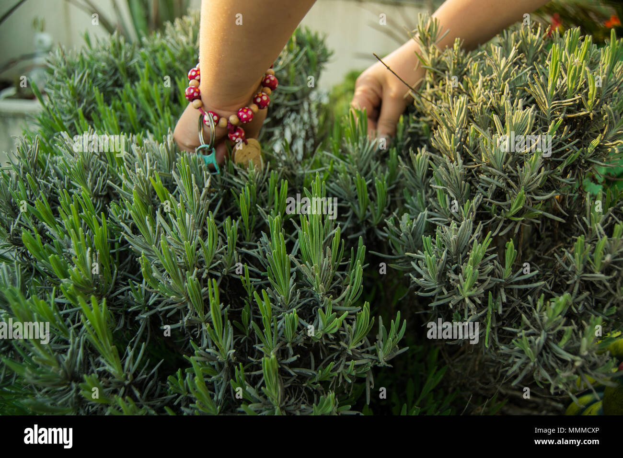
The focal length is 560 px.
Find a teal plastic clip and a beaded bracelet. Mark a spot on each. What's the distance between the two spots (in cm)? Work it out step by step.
Teal plastic clip: at (207, 146), depth ≈ 37.4 cm
Beaded bracelet: at (234, 118), depth ≈ 37.2 cm
Difference across the image ≈ 2.6 cm
Depth difference = 37.4 - 37.2 = 0.2 cm
Straight-line distance = √(difference across the image² + depth difference²) = √(2.6² + 0.2²) = 2.6 cm
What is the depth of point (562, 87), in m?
0.34
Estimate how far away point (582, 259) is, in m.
0.32
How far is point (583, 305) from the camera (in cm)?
32.4
